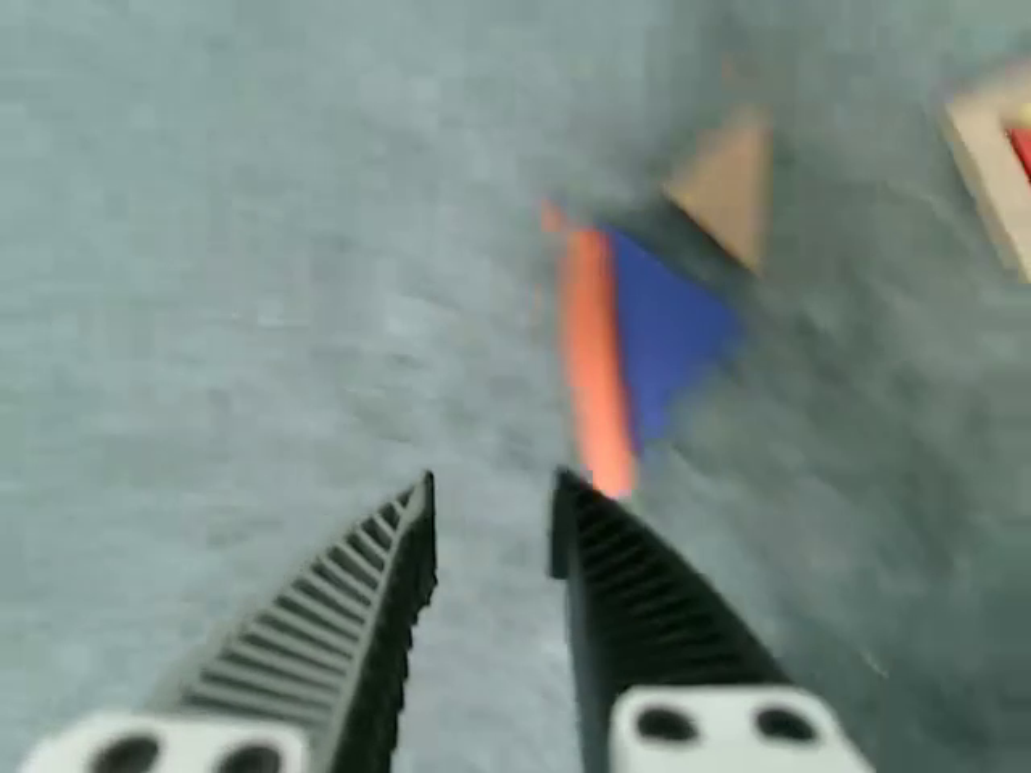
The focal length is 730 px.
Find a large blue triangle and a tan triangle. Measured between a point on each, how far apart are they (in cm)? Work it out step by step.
Large blue triangle: at (679, 329), depth ≈ 18.9 cm
Tan triangle: at (720, 186), depth ≈ 19.2 cm
Gap in the image plane ≈ 3.9 cm
Depth gap = 19.2 − 18.9 = 0.3 cm
Distance = √(gap in the image plane² + depth gap²) = √(3.9² + 0.3²) = 3.9 cm
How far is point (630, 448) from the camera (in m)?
0.19
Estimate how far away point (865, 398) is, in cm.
19.1
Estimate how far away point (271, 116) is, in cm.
23.0
